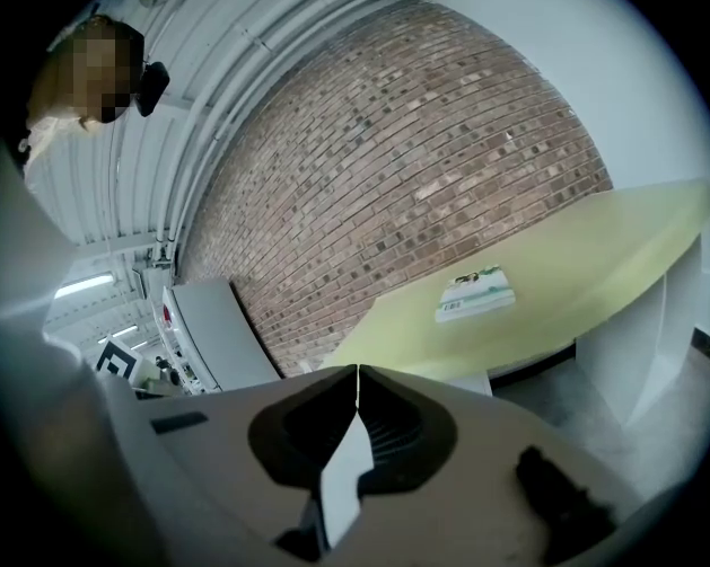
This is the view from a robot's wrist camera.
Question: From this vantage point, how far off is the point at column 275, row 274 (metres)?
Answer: Looks like 1.178 m.

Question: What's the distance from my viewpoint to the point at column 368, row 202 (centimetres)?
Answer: Approximately 79.3 cm.

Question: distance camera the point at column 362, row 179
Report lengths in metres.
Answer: Looks like 0.774 m.

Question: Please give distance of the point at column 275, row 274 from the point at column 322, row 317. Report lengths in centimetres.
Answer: Straight line: 46.8 cm.

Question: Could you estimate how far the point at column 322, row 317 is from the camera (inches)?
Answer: The camera is 43.2 in from the point at column 322, row 317.

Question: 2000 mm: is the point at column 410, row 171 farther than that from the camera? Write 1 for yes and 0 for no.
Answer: 0

